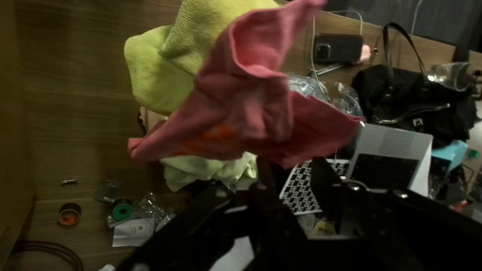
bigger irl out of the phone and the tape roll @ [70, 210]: the phone
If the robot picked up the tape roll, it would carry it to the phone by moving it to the right in the frame.
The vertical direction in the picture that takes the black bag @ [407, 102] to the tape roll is down.
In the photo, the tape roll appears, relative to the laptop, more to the left.
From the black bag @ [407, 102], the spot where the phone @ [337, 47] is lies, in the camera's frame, 25.4 cm left, 13.7 cm up and 10.5 cm back.
